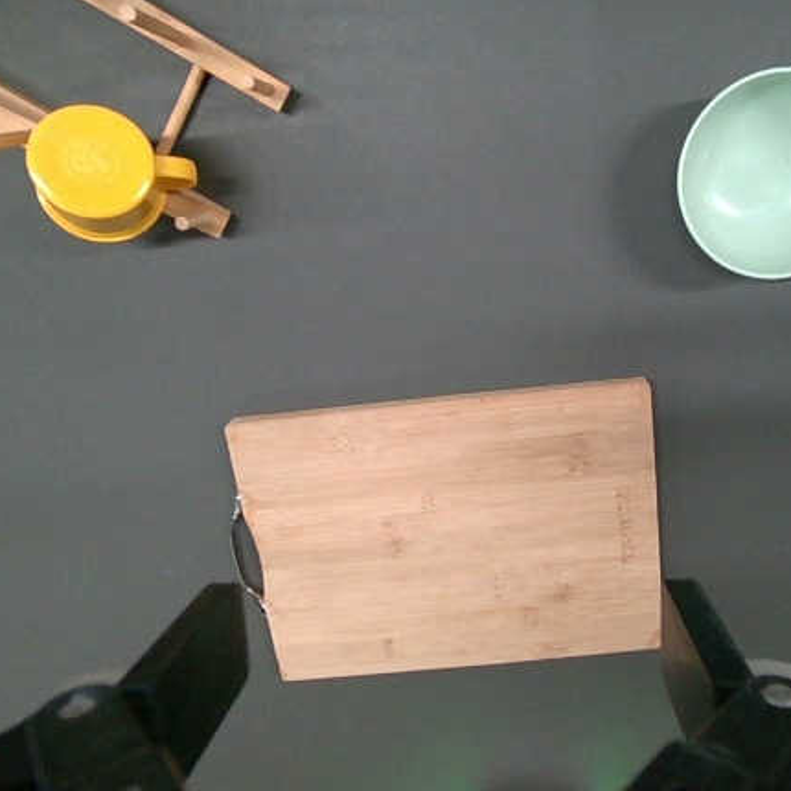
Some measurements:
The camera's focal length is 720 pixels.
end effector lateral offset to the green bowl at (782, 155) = right: 208 millimetres
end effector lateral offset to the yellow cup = left: 225 millimetres
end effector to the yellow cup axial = 262 millimetres
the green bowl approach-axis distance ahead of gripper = 352 millimetres
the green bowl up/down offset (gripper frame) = up: 174 millimetres
